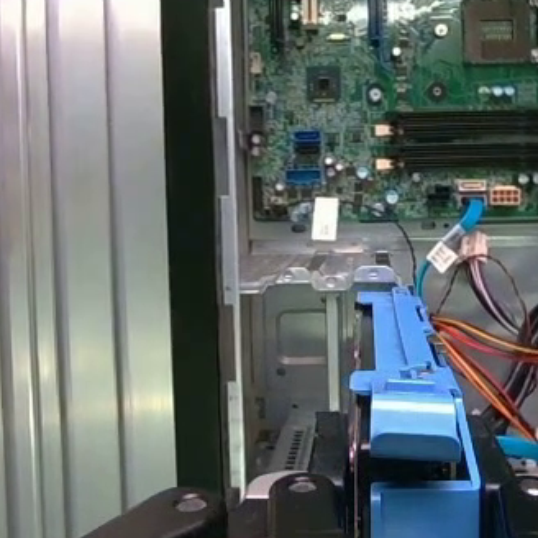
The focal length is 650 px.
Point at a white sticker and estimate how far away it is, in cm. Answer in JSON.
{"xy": [325, 205], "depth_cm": 35.6}
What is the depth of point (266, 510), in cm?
10.8
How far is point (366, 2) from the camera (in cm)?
40.7
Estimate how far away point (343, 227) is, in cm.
41.3
